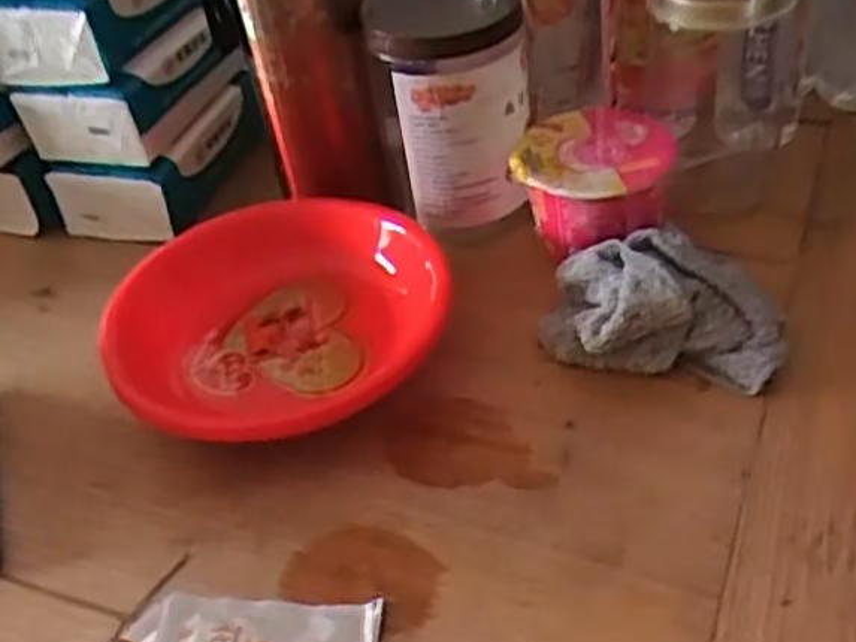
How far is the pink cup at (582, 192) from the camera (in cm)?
60.6
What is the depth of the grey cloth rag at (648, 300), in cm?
53.9
